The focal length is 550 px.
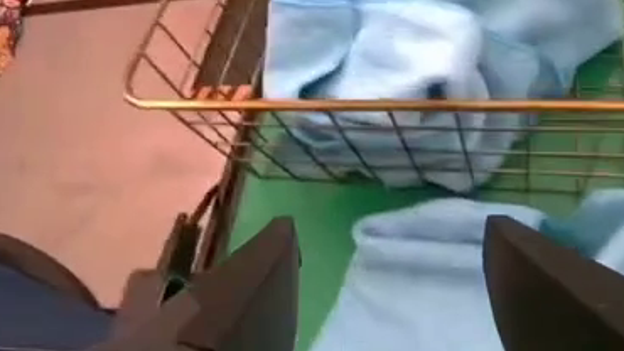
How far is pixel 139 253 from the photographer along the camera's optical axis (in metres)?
1.464

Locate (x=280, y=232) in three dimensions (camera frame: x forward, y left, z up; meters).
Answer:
(0.097, 0.005, -0.010)

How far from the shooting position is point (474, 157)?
1.008 feet

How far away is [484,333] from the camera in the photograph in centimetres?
25.6

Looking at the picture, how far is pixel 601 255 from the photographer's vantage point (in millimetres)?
241

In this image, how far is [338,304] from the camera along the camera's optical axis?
0.306 metres

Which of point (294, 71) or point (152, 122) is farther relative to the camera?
point (152, 122)

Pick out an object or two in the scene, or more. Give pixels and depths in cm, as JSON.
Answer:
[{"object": "copper basket", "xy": [474, 105], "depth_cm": 23.4}]

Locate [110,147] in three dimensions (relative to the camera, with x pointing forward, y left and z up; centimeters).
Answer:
(172.1, 62.3, 8.8)

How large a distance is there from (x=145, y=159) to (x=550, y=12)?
58.25 inches

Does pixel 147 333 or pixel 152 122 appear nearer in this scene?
pixel 147 333

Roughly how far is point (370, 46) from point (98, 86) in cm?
181.9

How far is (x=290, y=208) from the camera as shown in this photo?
0.375 m

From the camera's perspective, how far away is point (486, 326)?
25.7 cm

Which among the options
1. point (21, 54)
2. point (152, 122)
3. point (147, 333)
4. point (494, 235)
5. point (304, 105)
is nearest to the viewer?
point (147, 333)

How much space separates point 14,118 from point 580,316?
2.192 m

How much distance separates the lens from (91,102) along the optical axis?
1.875 meters

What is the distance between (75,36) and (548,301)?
2.321m
